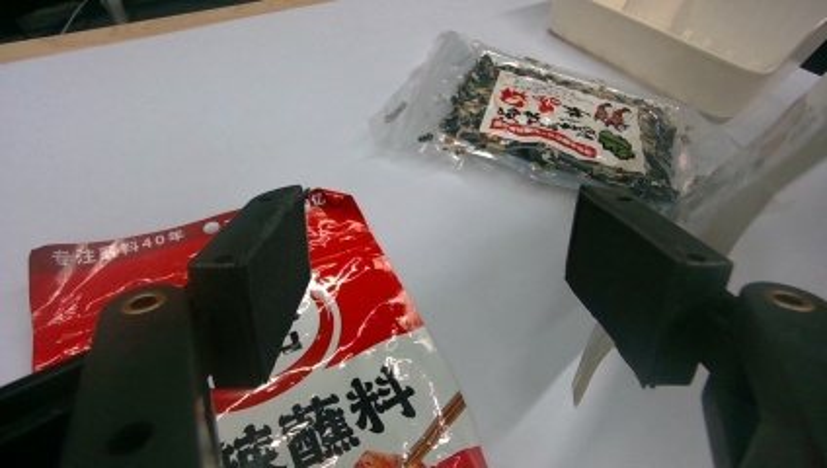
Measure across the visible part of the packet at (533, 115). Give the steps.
True span ~ 25.4 cm
Edge pixels: (403, 86), (719, 157)
Span in the image = sqrt((719 - 403)**2 + (157 - 86)**2) = 324 px
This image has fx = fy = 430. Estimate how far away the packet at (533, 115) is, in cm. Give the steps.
Depth = focal length * true span / span in the image = 430 * 25.4 / 324 = 33.7 cm
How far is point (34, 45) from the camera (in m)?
0.353
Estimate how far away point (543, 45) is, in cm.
44.5
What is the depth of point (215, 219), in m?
0.225
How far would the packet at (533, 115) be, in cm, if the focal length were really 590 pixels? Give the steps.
Depth = focal length * true span / span in the image = 590 * 25.4 / 324 = 46.3 cm
